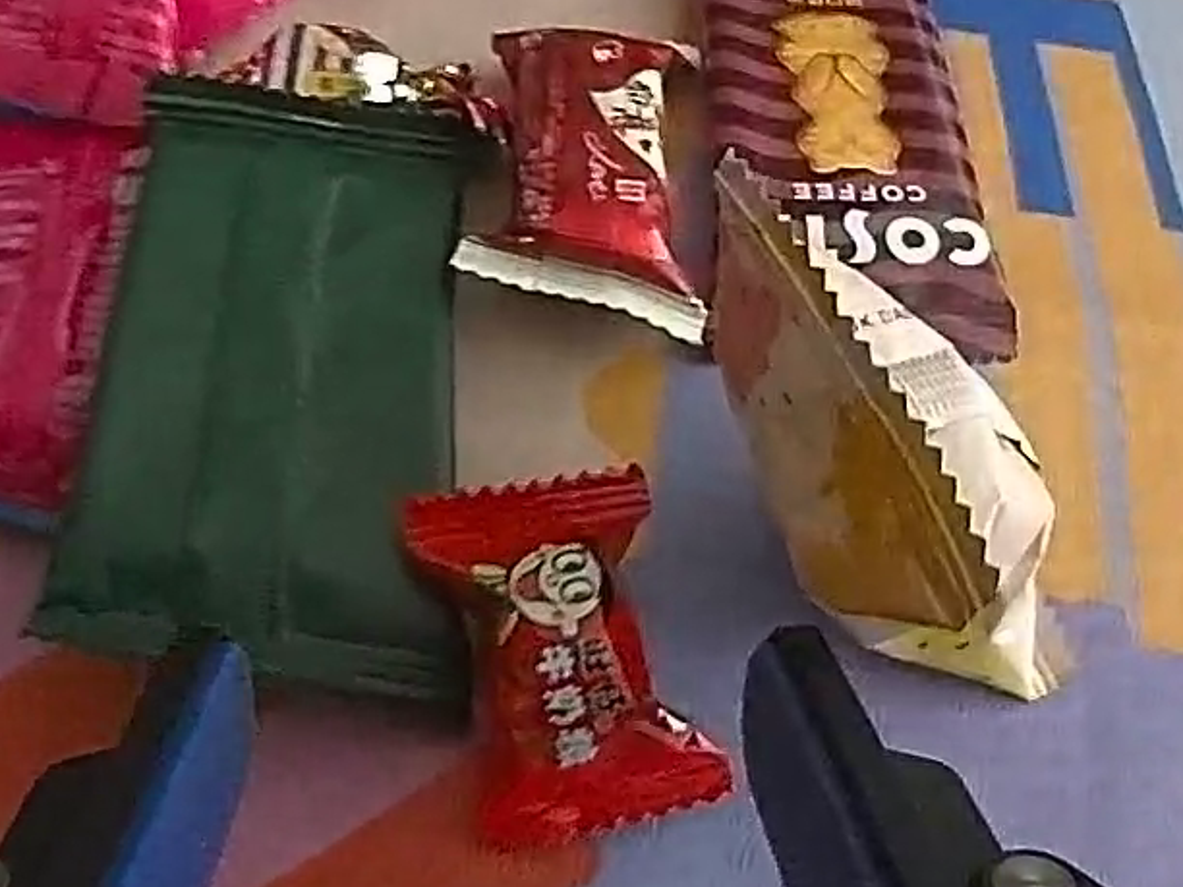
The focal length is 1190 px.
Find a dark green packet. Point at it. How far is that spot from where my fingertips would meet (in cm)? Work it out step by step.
Where the fingertips would meet: at (507, 660), depth: about 12.9 cm
Dark green packet: at (269, 375), depth: about 15.3 cm
Forward = object depth - fingertip depth = 15.3 - 12.9 = 2.4 cm
Right of the fingertips: about -3.1 cm
Down from the fingertips: about -3.1 cm
Straight-line distance = sqrt(forward^2 + right^2 + down^2) = sqrt(2.4^2 + (-3.1)^2 + (-3.1)^2) = 5.0 cm
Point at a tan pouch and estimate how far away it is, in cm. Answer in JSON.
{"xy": [888, 472], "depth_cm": 10.0}
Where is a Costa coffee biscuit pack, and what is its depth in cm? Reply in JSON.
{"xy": [849, 124], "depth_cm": 18.2}
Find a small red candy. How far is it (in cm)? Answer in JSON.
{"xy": [553, 665], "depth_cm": 12.6}
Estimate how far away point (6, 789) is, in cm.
13.4
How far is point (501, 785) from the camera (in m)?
0.13
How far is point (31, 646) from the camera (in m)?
0.15
